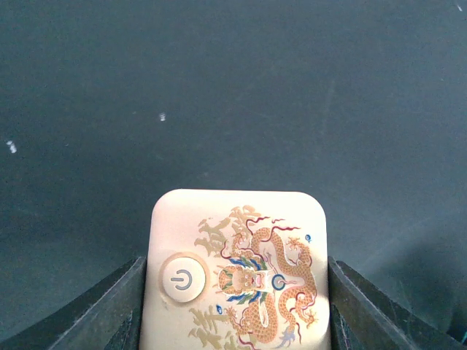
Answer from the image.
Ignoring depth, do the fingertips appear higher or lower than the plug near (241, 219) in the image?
The fingertips are lower in the image.

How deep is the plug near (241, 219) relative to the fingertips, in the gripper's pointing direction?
Estimated 0.5 centimetres.

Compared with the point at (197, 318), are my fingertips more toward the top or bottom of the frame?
The fingertips are closer to the top edge than the point at (197, 318).

